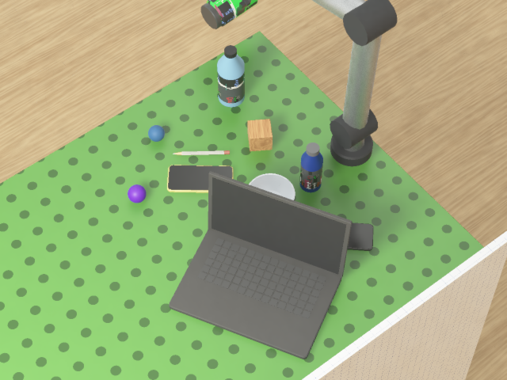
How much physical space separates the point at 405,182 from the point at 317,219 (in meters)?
0.363

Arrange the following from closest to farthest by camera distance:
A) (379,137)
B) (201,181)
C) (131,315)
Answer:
1. (131,315)
2. (201,181)
3. (379,137)

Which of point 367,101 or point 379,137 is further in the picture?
point 379,137

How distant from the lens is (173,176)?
2.836 m

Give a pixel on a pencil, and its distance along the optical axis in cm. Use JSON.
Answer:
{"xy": [203, 153], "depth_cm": 287.5}

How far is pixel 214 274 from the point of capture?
2.683m

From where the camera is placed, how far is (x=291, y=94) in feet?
9.795

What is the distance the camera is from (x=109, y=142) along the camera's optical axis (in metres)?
2.902

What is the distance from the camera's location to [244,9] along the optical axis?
2970mm

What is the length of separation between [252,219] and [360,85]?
14.82 inches

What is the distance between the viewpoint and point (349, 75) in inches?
103.89

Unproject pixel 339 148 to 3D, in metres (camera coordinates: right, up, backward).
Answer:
(0.202, 0.098, -2.850)

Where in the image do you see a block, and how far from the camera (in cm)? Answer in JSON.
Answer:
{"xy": [260, 134], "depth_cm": 284.9}

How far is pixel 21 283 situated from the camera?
2685 mm

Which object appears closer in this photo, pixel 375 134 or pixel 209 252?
pixel 209 252

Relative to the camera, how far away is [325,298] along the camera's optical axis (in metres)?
2.650

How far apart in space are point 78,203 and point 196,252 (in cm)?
31.2

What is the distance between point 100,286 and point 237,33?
1.825 metres

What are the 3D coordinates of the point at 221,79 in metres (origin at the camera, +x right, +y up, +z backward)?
(-0.076, 0.263, -2.890)
